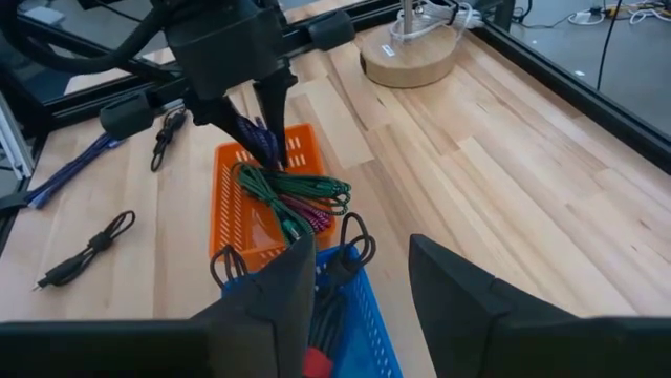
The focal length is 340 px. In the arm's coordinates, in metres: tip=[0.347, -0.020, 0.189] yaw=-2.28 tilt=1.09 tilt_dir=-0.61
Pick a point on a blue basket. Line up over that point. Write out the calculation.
Blue basket: at (367, 357)
Spot straight below the gripper: (388, 367)
Gap right in the picture ≈ -0.018 m
Gap up in the picture ≈ 0.020 m
Picture right, in the arm's axes = (cos(yaw), sin(yaw)) = (cos(-2.28), sin(-2.28)) = (-0.651, -0.759)
Picture up, in the arm's axes = (-sin(yaw), cos(yaw)) = (0.759, -0.651)
Move = gap right * picture right + gap up * picture up = -0.018 * (-0.651, -0.759) + 0.020 * (0.759, -0.651) = (0.027, 0.001) m
Goal = tip + move = (0.347, -0.020) + (0.027, 0.001) = (0.374, -0.019) m
Distance to move = sqrt(0.027^2 + 0.001^2) = 0.027 m
Lined up before moving (within 0.02 m)? 0.027 >= 0.02, so no
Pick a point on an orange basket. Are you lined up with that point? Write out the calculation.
Orange basket: at (245, 227)
Spot straight below the gripper: (388, 367)
Gap right in the picture ≈ -0.141 m
Gap up in the picture ≈ 0.155 m
Picture right, in the arm's axes = (cos(yaw), sin(yaw)) = (cos(-2.28), sin(-2.28)) = (-0.651, -0.759)
Picture up, in the arm's axes = (-sin(yaw), cos(yaw)) = (0.759, -0.651)
Move = gap right * picture right + gap up * picture up = -0.141 * (-0.651, -0.759) + 0.155 * (0.759, -0.651) = (0.209, 0.006) m
Goal = tip + move = (0.347, -0.020) + (0.209, 0.006) = (0.556, -0.014) m
Distance to move = sqrt(0.209^2 + 0.006^2) = 0.209 m
Lined up (within 0.02 m)? 0.209 >= 0.02, so no
